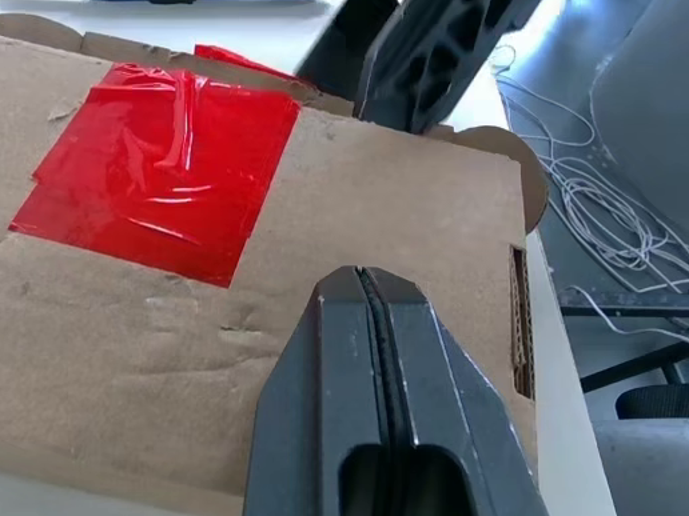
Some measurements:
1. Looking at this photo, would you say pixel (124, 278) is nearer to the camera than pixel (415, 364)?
no
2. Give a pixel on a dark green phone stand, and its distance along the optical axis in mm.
not in frame
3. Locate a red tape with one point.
(158, 168)
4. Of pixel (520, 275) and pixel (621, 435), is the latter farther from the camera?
yes
